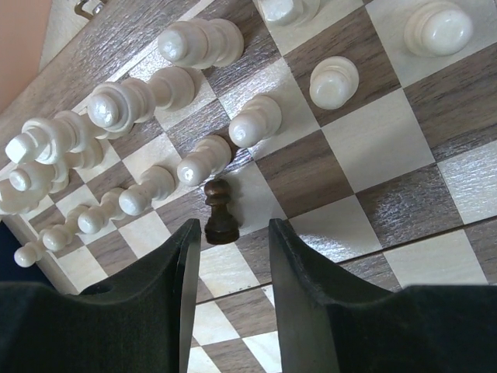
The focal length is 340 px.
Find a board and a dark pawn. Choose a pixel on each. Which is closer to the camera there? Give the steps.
Board: pixel (409, 179), depth ≈ 12.6 cm
Dark pawn: pixel (221, 227), depth ≈ 14.7 cm
Compare the depths: 12.6 < 14.7
Closer to the camera: board
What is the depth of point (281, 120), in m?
0.131
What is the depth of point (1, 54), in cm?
16.2
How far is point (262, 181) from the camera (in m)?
0.146
